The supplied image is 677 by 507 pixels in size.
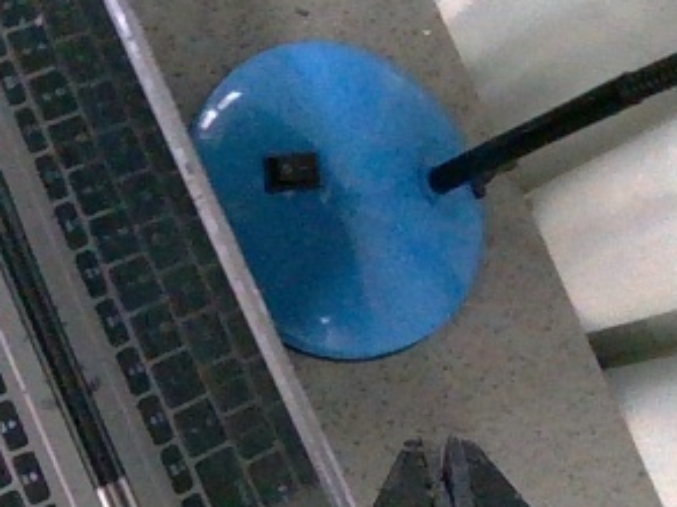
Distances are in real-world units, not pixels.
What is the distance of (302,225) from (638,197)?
5.78 inches

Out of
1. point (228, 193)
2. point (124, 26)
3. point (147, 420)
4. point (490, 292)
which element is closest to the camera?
point (124, 26)

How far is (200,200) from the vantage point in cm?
13.4

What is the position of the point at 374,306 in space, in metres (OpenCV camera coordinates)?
(0.015, 0.022, 0.378)

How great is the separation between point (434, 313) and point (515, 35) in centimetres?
14.1

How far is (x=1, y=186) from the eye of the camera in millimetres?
332

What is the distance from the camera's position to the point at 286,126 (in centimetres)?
37.8

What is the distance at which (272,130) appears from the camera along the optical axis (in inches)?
14.79

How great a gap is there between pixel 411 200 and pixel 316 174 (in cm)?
5.2

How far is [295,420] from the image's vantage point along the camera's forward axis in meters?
0.132

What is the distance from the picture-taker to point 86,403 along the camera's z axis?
32.2 centimetres

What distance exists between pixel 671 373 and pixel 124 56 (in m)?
0.364

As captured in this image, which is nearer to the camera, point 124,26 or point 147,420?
point 124,26

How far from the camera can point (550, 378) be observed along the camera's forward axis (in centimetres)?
43.0

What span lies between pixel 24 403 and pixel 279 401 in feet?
0.682

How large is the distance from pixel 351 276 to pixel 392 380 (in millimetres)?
50

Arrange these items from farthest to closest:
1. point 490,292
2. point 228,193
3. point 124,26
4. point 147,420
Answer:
point 490,292 → point 228,193 → point 147,420 → point 124,26

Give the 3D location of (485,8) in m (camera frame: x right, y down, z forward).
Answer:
(0.069, -0.116, 0.437)

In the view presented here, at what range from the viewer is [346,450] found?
37.2 cm

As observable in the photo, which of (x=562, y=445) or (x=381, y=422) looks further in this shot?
(x=562, y=445)

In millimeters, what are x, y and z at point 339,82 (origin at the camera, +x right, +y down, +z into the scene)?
(0, -73, 396)

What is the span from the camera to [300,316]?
366 millimetres

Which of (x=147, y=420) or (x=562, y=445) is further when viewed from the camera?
(x=562, y=445)
